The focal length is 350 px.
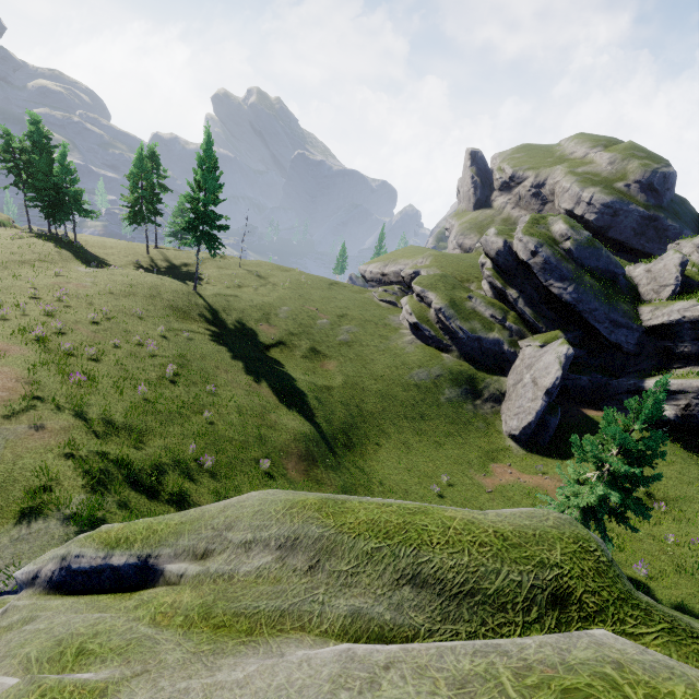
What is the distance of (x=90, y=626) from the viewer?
9.56 feet

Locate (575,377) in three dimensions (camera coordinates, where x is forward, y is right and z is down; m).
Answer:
(32.81, 21.17, 2.61)

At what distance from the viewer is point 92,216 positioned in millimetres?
42688

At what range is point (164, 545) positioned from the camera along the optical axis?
3.47m

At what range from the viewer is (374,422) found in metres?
29.2

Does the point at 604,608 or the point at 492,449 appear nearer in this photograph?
the point at 604,608

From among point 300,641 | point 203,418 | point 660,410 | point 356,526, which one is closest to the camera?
point 300,641

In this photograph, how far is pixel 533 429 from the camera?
2892cm

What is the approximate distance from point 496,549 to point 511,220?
229 feet

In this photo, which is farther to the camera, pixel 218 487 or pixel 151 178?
pixel 151 178

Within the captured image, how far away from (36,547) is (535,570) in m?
12.4

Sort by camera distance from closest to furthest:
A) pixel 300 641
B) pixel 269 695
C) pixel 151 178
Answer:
pixel 269 695 → pixel 300 641 → pixel 151 178

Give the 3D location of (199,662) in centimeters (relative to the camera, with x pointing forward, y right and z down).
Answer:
(214, -92, 191)

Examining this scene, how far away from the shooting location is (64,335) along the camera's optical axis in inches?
862

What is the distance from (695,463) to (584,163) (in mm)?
51202

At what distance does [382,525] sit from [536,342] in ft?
119

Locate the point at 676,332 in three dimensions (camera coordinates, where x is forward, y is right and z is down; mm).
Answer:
(28406, 26586, -1376)

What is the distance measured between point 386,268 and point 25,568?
5674 cm

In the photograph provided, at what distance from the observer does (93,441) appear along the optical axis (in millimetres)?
13625

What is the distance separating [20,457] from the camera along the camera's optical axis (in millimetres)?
11859

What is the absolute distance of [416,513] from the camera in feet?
8.89

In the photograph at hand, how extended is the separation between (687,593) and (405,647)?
25392mm

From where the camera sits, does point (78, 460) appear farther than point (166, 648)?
Yes
